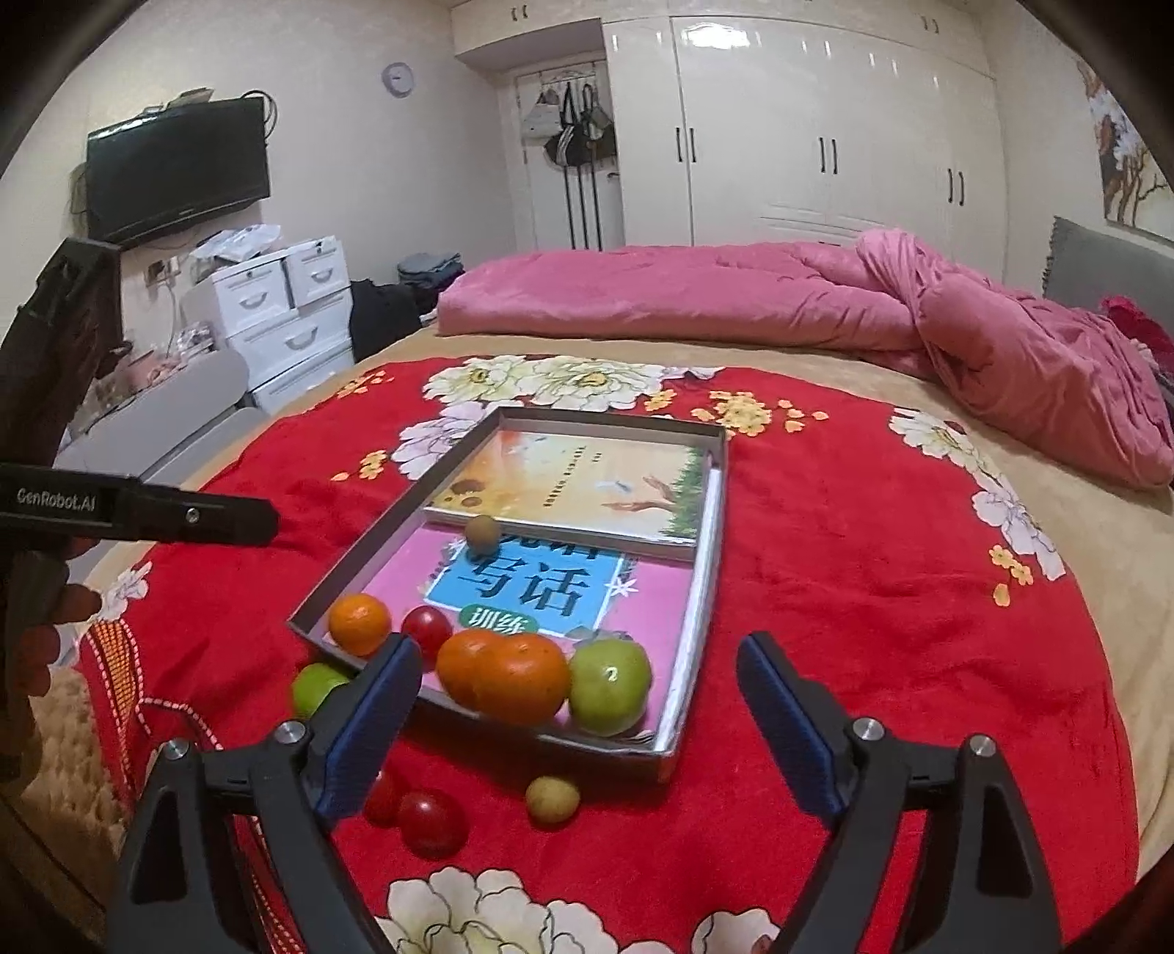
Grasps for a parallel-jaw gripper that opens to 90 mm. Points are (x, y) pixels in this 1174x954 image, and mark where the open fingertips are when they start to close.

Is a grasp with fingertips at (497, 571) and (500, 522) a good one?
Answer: No

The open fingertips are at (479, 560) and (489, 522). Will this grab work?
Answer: Yes

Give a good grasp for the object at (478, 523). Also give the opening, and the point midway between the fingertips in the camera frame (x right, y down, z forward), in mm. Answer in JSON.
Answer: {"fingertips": [[454, 534], [521, 537]], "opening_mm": 50, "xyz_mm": [-66, 15, 308]}

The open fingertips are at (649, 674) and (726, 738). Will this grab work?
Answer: Yes

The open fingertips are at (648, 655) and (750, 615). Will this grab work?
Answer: Yes

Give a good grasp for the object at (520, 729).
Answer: [[652, 695], [710, 743]]

